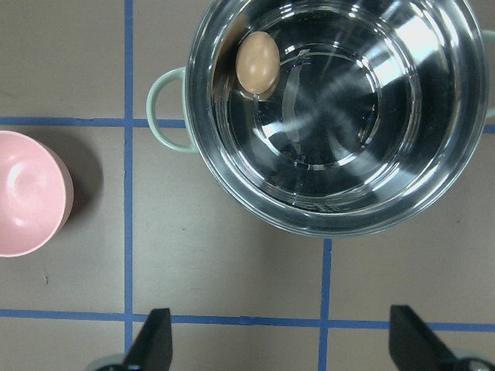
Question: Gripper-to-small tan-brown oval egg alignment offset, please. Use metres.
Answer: left: 0.004, up: 0.159

